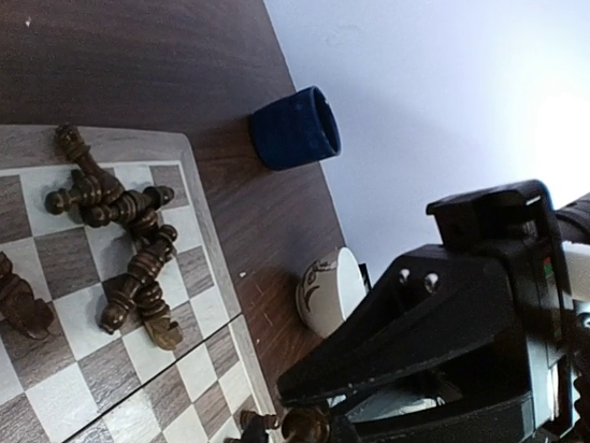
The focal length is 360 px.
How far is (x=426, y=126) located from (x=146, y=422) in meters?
0.641

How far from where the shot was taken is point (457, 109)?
0.608 metres

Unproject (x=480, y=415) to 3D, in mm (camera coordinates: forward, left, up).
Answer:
(93, -60, -61)

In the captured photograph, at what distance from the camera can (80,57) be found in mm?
203

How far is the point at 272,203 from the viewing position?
16.88 inches

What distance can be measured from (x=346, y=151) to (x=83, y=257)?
0.592m

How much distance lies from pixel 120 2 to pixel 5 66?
141 millimetres

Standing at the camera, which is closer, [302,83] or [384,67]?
[384,67]

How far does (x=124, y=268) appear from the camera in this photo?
0.179 m

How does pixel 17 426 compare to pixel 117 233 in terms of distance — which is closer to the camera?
pixel 17 426

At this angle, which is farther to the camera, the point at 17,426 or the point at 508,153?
the point at 508,153

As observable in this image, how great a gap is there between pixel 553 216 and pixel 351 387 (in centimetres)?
8.5

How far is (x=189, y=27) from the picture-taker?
0.347 m

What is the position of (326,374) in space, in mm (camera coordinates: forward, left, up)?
(102, -9, -46)

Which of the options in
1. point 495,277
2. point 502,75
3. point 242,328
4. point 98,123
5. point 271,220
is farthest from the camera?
point 502,75

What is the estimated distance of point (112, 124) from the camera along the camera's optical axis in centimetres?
22.4

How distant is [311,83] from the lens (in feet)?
2.228

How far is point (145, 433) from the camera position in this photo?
155mm

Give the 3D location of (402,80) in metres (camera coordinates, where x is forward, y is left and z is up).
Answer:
(0.627, -0.200, 0.267)

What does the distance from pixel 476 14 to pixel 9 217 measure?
0.738m

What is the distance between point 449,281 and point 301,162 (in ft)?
1.121

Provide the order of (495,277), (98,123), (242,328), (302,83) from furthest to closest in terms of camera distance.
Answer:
(302,83) → (242,328) → (98,123) → (495,277)

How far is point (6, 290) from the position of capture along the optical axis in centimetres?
10.4
